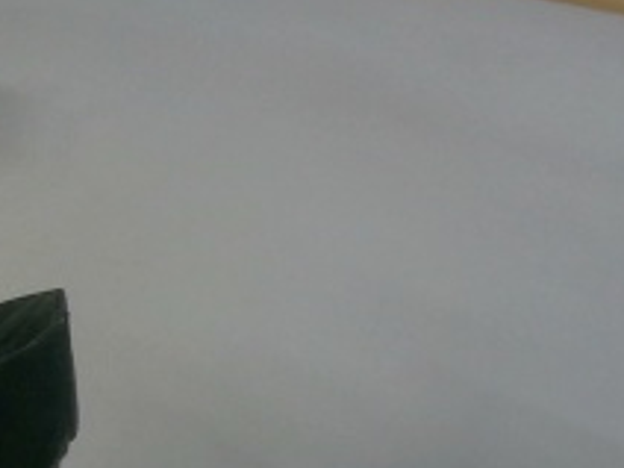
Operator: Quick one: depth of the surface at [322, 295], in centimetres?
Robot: 21.1
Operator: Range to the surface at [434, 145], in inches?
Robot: 10.6
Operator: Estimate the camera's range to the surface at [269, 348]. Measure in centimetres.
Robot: 19.6
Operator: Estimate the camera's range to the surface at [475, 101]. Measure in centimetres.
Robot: 29.3
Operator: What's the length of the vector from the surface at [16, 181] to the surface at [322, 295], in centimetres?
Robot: 13.9
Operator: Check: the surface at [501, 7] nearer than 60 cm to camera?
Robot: yes
